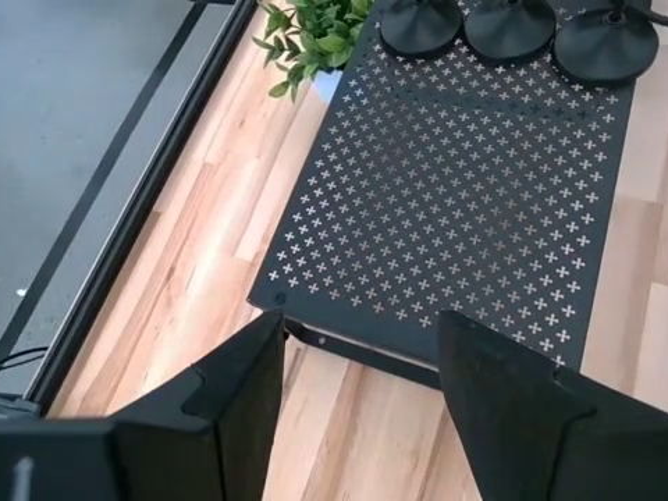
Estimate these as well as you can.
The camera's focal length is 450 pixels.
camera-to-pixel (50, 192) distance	172.4 centimeters
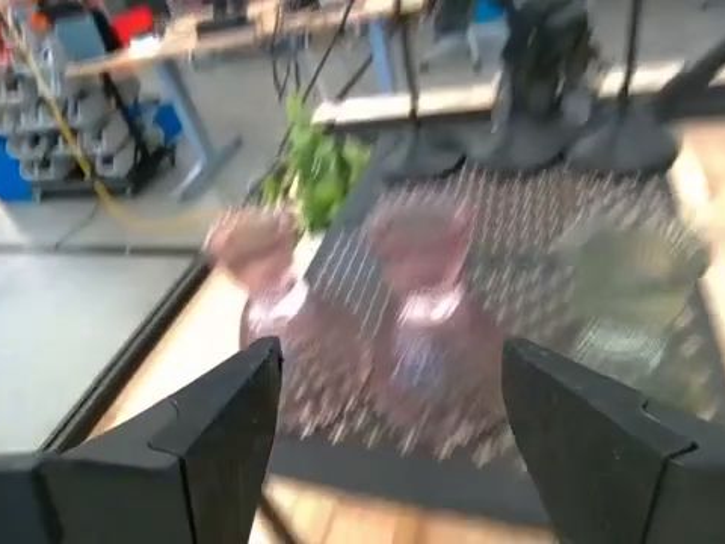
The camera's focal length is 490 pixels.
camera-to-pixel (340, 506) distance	33.1 centimeters
